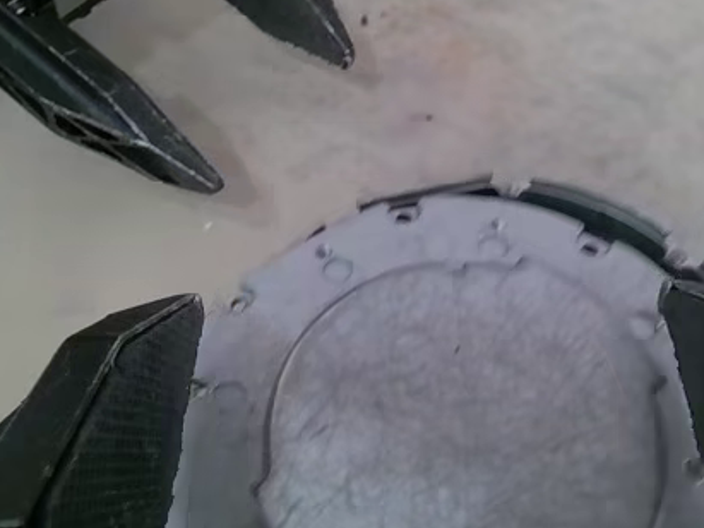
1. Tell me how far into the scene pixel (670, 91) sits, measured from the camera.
18.3 cm.
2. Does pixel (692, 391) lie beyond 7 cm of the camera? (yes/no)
yes
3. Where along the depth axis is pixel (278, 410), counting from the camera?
The depth is 10.1 cm.
